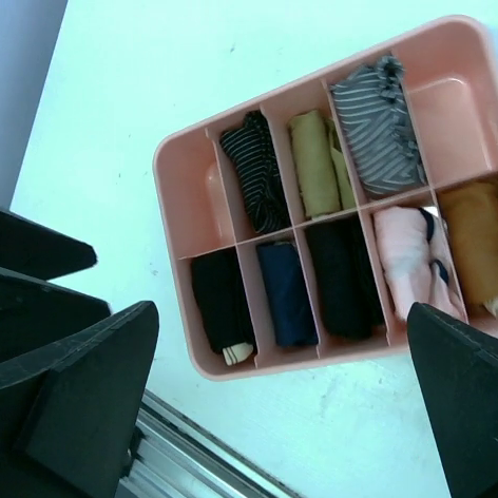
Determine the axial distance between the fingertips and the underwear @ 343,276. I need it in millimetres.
The underwear @ 343,276 is 131 millimeters ahead.
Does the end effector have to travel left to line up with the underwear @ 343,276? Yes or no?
no
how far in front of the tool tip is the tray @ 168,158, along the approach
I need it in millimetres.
Approximately 259 millimeters.
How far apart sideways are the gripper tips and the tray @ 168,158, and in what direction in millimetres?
112 millimeters to the left to line up with the tray @ 168,158.
